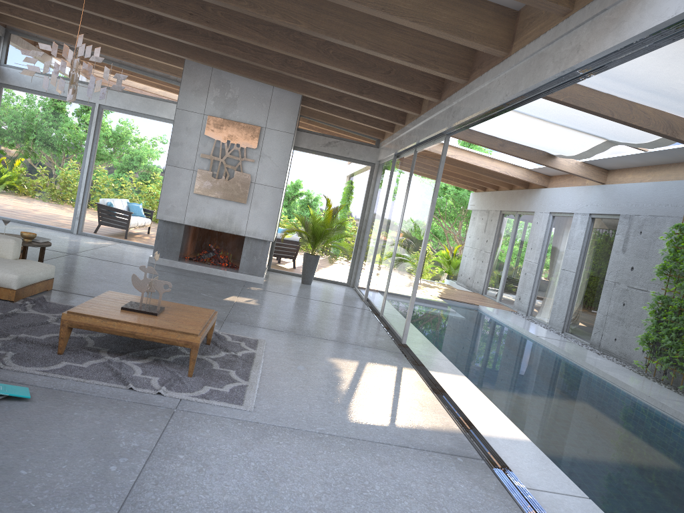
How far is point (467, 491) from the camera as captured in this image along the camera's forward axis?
11.7 ft

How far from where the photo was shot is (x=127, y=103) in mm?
11982

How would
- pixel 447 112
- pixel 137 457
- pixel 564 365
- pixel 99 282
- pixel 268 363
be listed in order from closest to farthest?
1. pixel 137 457
2. pixel 268 363
3. pixel 447 112
4. pixel 99 282
5. pixel 564 365

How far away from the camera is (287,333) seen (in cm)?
690

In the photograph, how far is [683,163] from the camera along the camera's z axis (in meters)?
9.44

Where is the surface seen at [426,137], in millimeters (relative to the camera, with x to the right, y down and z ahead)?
(1154, -1619, 8087)

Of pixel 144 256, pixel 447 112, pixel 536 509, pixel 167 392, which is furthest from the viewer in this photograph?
pixel 144 256

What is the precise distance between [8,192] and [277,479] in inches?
438

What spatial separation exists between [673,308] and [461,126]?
4492mm

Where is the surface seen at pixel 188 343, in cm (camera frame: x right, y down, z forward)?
(-119, 67, 457)

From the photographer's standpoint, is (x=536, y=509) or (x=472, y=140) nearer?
(x=536, y=509)

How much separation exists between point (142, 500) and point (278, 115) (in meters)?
8.28

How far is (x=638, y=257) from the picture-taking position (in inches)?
393

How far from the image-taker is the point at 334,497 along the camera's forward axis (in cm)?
315

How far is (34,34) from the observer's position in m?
11.8

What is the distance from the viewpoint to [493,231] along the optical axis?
17.1 metres

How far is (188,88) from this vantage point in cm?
1005

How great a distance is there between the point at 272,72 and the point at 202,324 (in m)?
5.81

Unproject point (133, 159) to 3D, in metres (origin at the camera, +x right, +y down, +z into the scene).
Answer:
(-4.27, -1.98, 12.14)

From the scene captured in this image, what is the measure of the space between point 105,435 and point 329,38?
4.52m

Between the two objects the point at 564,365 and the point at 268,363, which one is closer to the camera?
the point at 268,363

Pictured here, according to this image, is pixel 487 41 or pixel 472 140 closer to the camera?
pixel 487 41

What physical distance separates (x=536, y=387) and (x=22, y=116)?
1089cm
